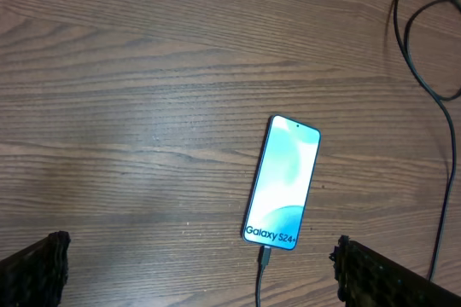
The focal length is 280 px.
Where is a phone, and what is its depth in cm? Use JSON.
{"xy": [271, 224], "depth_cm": 33.2}
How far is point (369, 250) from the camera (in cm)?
8.5
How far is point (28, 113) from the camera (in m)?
0.264
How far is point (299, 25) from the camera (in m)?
0.365
